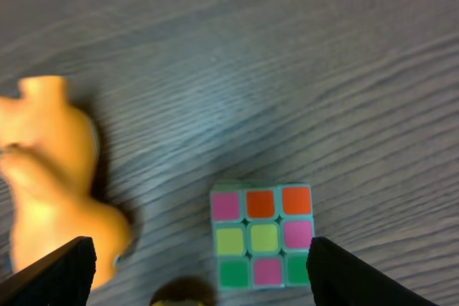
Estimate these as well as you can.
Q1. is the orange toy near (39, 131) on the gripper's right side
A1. No.

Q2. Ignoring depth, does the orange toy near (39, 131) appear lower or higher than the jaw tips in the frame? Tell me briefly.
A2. In the frame, the orange toy near (39, 131) appears higher than the jaw tips.

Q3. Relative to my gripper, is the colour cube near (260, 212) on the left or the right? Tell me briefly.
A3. The colour cube near (260, 212) lies to the gripper's right.

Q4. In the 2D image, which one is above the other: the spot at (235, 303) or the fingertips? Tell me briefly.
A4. The fingertips appear above the spot at (235, 303) in the 2D image.

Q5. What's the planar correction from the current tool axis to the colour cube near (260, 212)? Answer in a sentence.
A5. The gripper should go 3.5 centimeters to the right and 2.2 centimeters down.

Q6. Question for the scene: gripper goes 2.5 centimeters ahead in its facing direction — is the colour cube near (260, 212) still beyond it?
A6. Yes.

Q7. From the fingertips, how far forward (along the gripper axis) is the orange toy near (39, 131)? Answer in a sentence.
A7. The approach-axis offset between the TCP and the orange toy near (39, 131) is 7.8 centimeters.

